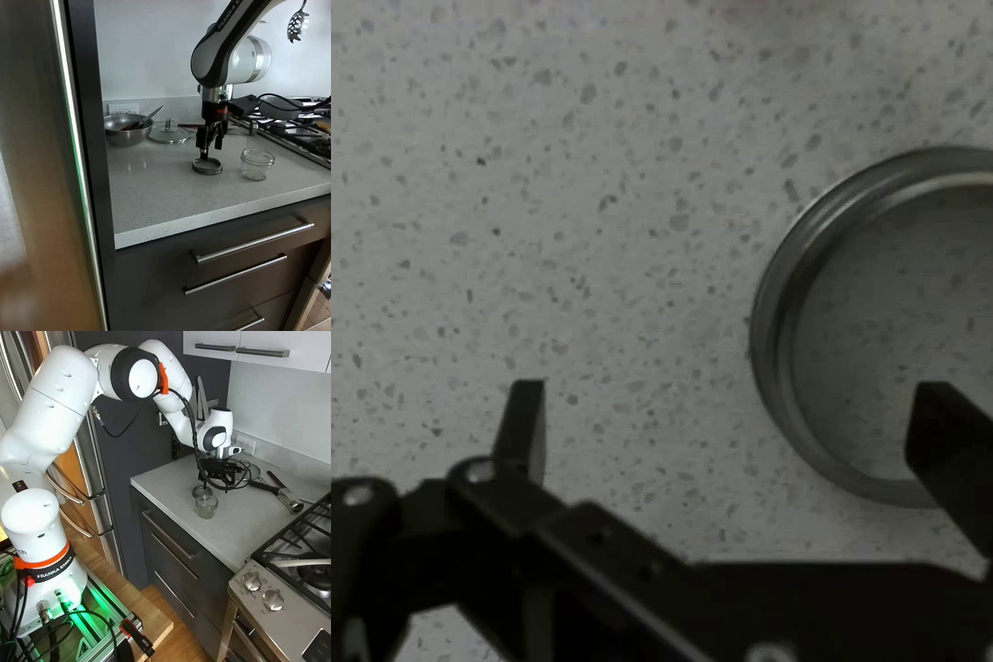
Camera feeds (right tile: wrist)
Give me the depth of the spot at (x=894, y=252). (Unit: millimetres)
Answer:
About 172 millimetres.
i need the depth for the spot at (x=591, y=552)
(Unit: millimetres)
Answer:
About 87 millimetres.
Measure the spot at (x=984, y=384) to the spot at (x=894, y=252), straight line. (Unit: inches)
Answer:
About 1.8 inches.
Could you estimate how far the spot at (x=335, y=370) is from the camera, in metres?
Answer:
About 0.171 metres.
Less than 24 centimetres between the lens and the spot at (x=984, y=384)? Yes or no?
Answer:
Yes.
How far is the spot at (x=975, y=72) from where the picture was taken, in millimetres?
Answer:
About 161 millimetres.
